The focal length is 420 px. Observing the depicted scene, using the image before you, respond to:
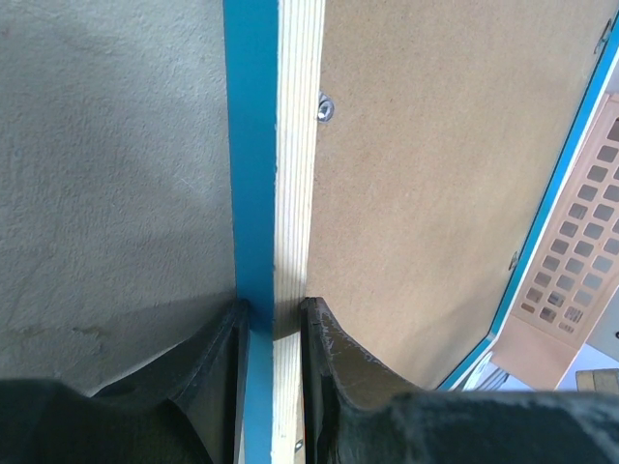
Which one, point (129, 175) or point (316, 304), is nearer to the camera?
point (129, 175)

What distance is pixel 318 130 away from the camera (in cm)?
13.9

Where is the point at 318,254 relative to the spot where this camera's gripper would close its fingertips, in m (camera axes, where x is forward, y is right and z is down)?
(0.022, 0.016, -0.017)

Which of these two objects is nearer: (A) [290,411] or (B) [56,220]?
(B) [56,220]

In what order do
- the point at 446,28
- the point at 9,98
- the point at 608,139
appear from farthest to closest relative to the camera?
the point at 608,139
the point at 446,28
the point at 9,98

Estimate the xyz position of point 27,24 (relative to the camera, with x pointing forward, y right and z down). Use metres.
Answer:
(0.074, -0.051, -0.038)

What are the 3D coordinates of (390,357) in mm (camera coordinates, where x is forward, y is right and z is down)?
(275, 53, 83)

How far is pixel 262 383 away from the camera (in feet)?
0.53

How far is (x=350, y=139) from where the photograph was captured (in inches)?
6.05

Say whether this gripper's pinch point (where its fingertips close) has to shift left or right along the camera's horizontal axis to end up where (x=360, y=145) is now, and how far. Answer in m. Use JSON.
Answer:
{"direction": "right", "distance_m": 0.031}

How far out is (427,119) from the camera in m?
0.19

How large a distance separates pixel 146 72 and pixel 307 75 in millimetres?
44

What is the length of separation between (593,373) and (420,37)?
0.756ft

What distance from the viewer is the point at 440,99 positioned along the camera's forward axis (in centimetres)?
18.7

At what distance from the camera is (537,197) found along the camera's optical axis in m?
0.38

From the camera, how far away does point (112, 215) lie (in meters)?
0.10

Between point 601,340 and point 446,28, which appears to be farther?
point 601,340

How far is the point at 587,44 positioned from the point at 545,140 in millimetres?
70

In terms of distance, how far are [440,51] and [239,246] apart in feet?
0.38

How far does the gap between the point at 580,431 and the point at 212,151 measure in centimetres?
10.3

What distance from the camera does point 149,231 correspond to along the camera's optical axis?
0.11 m

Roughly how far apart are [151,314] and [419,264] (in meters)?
0.17

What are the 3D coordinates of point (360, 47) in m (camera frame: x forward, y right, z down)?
(0.137, 0.017, -0.060)

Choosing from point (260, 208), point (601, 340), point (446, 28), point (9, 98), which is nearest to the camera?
point (9, 98)

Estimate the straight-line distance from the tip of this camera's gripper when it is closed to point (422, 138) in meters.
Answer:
0.10

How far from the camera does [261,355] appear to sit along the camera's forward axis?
155 millimetres

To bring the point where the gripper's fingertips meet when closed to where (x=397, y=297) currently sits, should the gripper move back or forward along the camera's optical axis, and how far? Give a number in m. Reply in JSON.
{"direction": "forward", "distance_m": 0.099}
